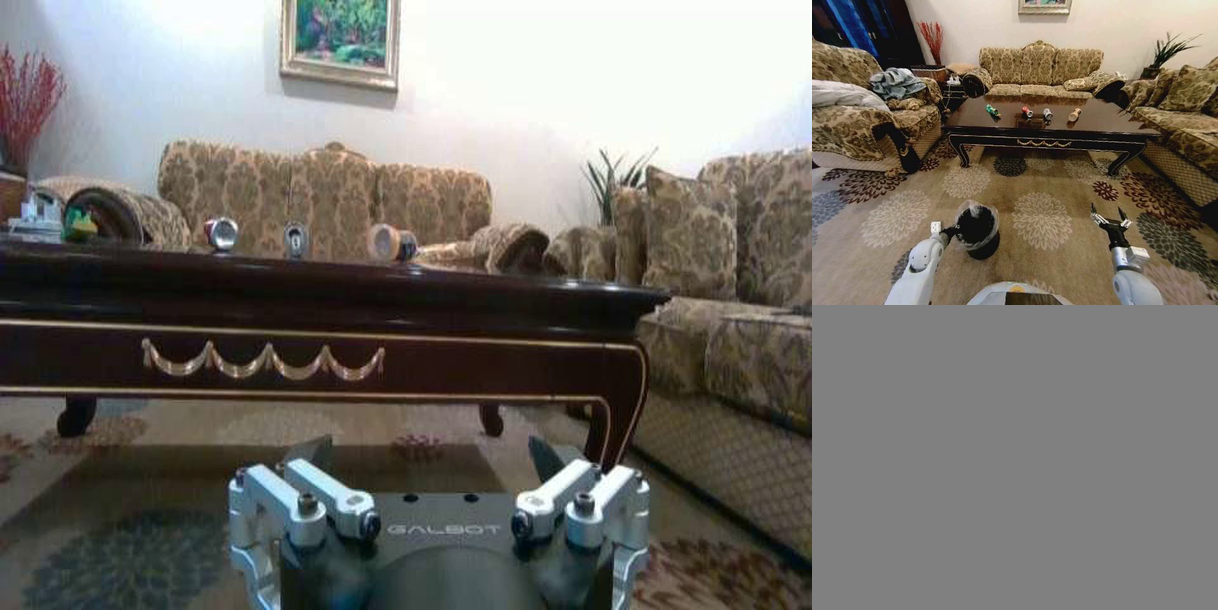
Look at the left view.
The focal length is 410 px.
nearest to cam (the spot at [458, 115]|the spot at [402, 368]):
The spot at [402, 368]
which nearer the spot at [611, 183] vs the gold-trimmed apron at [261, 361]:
The gold-trimmed apron at [261, 361]
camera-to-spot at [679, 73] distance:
3.24 m
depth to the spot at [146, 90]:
2.63 m
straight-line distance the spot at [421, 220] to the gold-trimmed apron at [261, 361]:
1.92 m
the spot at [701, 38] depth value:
3.24 m
